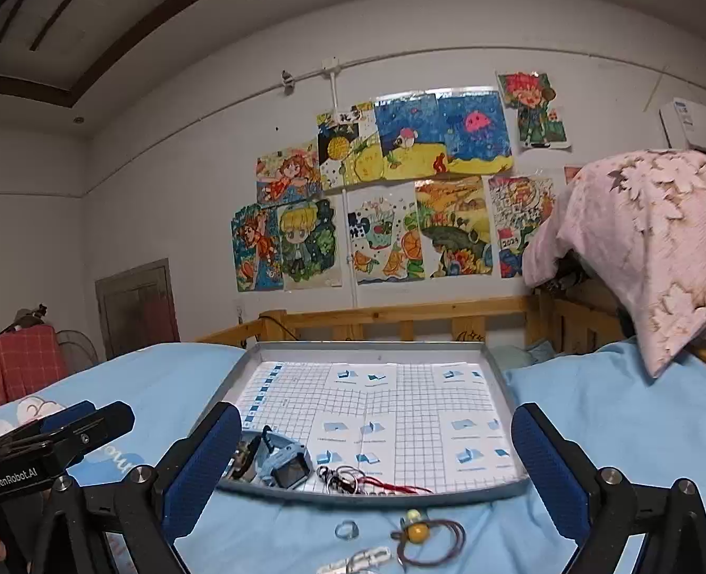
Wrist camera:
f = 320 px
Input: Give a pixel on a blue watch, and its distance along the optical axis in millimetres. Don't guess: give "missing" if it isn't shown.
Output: (287,465), 260 millimetres
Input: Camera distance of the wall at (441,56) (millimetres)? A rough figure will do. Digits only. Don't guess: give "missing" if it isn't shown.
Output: 1059
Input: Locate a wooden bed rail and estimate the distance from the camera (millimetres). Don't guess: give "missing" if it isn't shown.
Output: (398,321), 1153 millimetres
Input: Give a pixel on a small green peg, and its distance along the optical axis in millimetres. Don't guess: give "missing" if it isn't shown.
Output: missing
